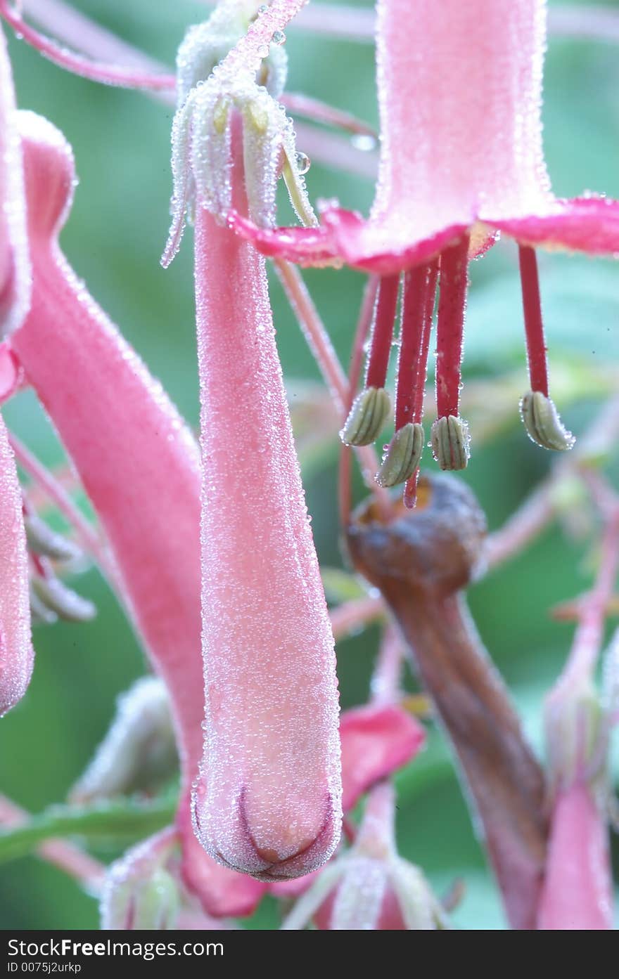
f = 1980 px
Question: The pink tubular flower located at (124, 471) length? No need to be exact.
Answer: 4cm

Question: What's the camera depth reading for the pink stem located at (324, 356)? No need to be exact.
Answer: 10cm

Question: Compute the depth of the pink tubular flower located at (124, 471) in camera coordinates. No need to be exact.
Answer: 9cm

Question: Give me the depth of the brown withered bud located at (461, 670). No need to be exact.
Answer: 11cm

